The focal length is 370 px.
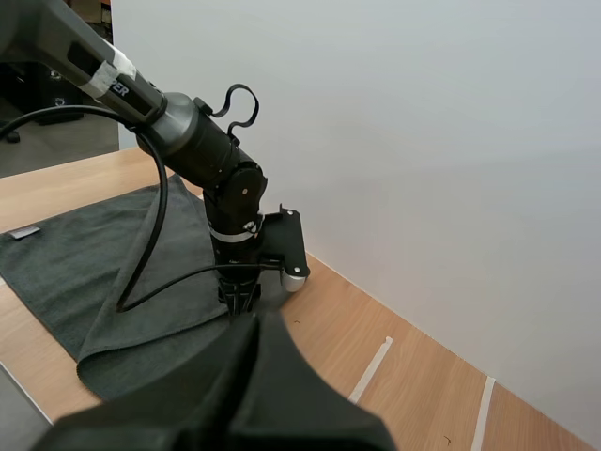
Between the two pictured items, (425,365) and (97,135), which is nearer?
(425,365)

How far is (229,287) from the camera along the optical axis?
1.501 feet

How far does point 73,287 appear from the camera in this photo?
19.18 inches

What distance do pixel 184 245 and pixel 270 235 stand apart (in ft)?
0.723

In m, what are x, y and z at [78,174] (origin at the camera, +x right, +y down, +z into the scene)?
(-0.425, -0.101, 0.679)

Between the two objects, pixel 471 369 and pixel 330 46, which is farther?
pixel 471 369

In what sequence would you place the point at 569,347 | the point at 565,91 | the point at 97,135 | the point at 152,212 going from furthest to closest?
1. the point at 97,135
2. the point at 152,212
3. the point at 569,347
4. the point at 565,91

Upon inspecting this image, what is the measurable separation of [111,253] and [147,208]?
12.9 cm

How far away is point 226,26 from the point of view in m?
0.599

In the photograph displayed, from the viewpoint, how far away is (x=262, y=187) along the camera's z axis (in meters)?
0.400

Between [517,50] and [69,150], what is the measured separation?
6.818ft

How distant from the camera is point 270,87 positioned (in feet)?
1.959

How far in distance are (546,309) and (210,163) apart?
477 millimetres

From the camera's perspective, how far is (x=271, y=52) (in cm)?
57.0

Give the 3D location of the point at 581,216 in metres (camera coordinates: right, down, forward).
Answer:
(0.332, -0.014, 0.431)

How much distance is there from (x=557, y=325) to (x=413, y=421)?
237mm

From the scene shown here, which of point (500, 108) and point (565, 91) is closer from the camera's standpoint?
point (565, 91)

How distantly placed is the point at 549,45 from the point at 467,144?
0.131 m

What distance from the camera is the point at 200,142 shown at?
332 millimetres

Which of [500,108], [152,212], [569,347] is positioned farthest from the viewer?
[152,212]

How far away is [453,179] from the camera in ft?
1.624

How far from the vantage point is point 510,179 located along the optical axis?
0.457 meters

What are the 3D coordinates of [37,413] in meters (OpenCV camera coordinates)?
(-0.274, 0.190, 0.369)
